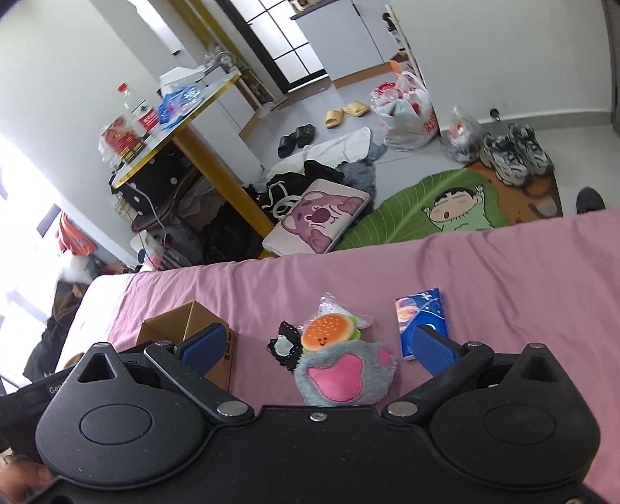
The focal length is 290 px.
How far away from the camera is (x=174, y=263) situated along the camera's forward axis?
135.2 centimetres

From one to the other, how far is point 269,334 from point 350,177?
1033 millimetres

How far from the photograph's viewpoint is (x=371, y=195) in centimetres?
115.8

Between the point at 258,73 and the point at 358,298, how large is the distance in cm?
305.0

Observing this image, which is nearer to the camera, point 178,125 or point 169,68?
point 178,125

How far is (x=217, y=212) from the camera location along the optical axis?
1.553 metres

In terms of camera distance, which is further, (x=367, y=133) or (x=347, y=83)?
(x=347, y=83)

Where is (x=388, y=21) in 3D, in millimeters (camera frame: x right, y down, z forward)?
(327, -1115, 997)

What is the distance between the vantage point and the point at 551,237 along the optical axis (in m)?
0.259

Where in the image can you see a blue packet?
(422, 320)

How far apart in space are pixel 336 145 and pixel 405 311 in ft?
4.625

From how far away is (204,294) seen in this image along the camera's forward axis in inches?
20.64

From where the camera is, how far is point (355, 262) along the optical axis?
39.7cm

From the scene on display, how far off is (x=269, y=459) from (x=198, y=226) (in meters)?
1.636

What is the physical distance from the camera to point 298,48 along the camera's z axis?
7.619 ft

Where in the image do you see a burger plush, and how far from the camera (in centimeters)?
[329,332], 28.4 centimeters

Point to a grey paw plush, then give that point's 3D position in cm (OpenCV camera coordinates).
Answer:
[345,374], at (2.3, 10.6, 24.4)

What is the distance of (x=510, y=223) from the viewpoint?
774 mm

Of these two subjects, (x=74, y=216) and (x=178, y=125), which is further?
(x=74, y=216)

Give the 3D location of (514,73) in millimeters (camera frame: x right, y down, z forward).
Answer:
(763, -719, 760)
